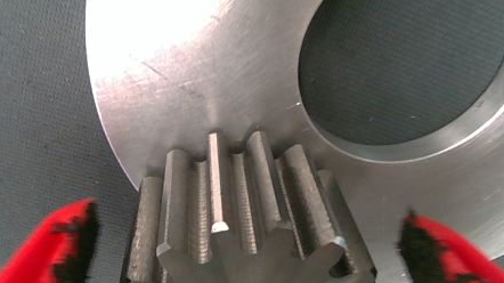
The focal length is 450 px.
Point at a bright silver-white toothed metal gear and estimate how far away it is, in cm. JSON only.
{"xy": [249, 276], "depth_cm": 7.8}
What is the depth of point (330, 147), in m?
0.107
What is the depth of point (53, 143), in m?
0.110
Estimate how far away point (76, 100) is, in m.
0.105
